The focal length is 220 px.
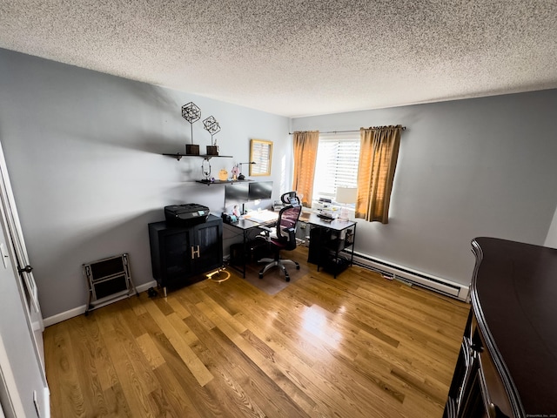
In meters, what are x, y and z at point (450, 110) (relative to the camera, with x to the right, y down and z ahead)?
(1.96, -1.13, 2.52)

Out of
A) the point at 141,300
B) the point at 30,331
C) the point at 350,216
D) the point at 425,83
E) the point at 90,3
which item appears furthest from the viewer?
the point at 350,216

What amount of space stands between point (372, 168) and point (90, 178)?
10.8ft

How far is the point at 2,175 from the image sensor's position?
1.54 meters

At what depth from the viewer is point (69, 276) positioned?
213cm

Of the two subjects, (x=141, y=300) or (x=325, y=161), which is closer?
(x=141, y=300)

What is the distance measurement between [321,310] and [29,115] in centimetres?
316

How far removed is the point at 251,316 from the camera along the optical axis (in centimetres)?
229

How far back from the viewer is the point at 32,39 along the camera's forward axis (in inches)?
57.5

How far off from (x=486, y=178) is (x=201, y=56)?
119 inches

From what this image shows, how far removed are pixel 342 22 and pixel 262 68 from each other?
0.84 meters

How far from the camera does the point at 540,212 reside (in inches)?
85.0

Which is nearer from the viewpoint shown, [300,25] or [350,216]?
[300,25]

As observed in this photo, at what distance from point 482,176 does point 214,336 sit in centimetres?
322

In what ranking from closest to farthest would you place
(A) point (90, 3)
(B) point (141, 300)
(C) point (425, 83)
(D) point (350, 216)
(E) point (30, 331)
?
1. (A) point (90, 3)
2. (E) point (30, 331)
3. (C) point (425, 83)
4. (B) point (141, 300)
5. (D) point (350, 216)

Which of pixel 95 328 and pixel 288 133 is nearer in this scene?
pixel 95 328

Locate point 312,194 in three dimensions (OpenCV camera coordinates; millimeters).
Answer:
(620, -259, 3990)

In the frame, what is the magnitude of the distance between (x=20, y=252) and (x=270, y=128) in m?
3.21

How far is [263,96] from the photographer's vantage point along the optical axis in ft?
8.80

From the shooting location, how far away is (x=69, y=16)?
1196 mm

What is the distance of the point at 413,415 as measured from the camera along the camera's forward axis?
4.77 feet

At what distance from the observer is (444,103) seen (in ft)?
8.37

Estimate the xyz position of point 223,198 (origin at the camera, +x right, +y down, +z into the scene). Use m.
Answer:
(-0.82, -0.15, 3.28)
